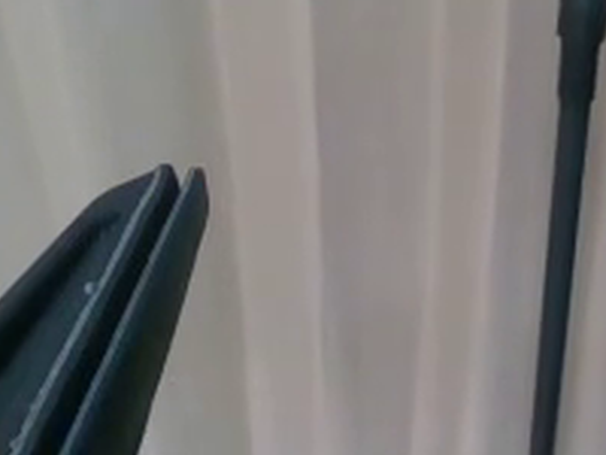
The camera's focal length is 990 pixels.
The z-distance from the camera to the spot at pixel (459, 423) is 1095 millimetres.
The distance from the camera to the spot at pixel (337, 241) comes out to 995 millimetres.
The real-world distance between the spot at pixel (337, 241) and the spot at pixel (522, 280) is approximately 188 millimetres.
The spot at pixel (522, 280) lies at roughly 978 millimetres from the camera.
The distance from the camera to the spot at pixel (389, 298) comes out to 1045 millimetres.
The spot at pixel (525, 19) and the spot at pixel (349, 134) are 199 millimetres apart.
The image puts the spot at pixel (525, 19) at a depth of 826 millimetres.
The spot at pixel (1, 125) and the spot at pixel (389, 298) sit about 416 millimetres from each other.
